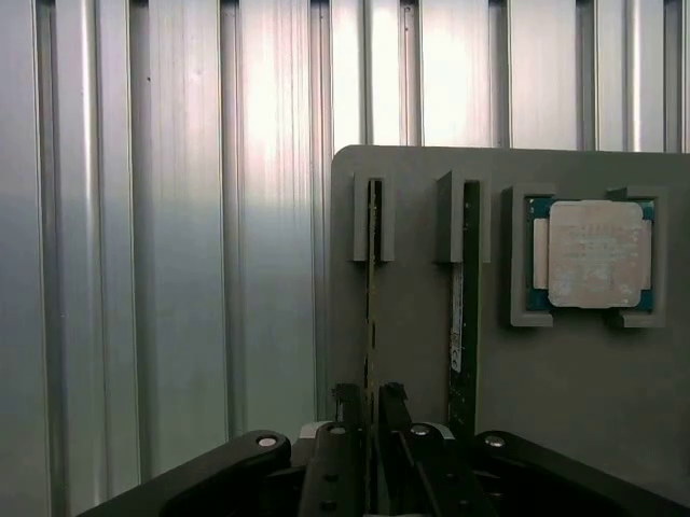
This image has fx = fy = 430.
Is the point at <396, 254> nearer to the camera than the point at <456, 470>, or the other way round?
the point at <456, 470>
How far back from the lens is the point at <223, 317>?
18.6cm
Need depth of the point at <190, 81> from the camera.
18.6cm
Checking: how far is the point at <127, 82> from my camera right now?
18.6cm
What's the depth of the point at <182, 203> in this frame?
18.6cm
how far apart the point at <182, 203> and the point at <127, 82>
5.9cm
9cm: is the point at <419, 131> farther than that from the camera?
yes
